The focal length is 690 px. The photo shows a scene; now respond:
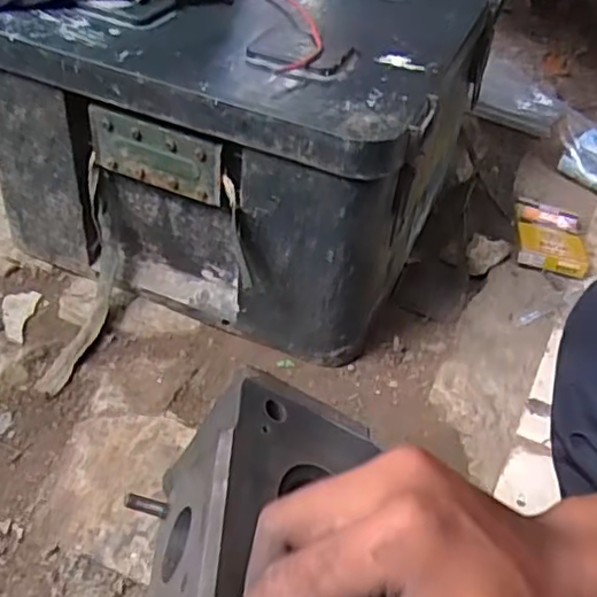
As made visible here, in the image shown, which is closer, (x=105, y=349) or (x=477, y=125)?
(x=105, y=349)

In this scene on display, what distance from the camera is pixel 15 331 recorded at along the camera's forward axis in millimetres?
595

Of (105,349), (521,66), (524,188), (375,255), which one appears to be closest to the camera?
(375,255)

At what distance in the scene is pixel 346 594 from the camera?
0.23m

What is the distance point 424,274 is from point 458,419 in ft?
0.63

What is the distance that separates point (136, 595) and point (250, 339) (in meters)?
0.25

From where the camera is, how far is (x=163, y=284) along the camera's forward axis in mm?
621

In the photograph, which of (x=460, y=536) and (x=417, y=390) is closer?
(x=460, y=536)

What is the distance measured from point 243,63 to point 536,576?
0.40m

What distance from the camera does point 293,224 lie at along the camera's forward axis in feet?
1.67

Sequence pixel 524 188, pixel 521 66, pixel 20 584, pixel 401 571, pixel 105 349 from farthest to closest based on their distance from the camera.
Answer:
pixel 521 66 → pixel 524 188 → pixel 105 349 → pixel 20 584 → pixel 401 571

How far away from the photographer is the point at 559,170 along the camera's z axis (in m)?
0.86

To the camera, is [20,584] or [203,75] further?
[203,75]

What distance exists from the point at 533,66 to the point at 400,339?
2.184ft

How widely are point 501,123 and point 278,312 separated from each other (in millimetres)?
510

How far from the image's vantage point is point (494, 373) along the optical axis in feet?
1.95

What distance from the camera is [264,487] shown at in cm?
31.3

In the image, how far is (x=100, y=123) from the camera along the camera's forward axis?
0.52 meters

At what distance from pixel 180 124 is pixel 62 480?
10.39 inches

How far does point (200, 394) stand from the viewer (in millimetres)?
562

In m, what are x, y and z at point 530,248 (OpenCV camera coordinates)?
(0.233, -0.050, 0.696)

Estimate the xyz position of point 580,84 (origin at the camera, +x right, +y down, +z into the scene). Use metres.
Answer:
(0.436, -0.331, 1.075)

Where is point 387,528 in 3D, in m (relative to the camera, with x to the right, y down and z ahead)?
(0.029, 0.075, 0.226)
